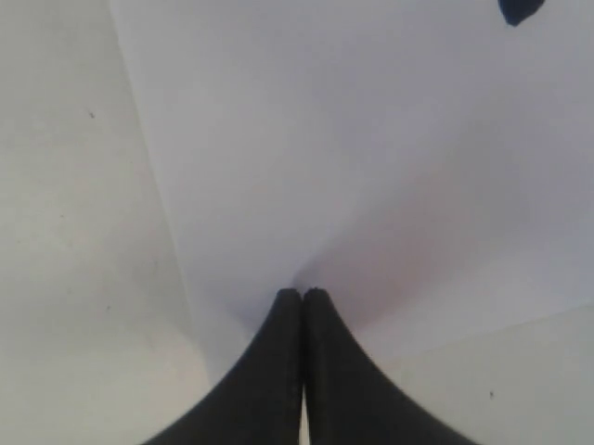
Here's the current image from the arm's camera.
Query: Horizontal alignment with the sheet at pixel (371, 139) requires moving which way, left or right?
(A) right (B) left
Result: A
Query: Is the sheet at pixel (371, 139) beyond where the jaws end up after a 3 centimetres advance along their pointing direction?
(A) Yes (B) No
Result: B
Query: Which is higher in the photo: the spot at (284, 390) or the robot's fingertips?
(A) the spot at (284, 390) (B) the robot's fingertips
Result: B
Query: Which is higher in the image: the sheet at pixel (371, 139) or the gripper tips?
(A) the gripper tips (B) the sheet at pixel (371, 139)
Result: B
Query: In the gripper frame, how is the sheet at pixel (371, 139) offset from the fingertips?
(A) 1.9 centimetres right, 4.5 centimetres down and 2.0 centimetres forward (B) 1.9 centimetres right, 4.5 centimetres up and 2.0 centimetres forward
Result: B
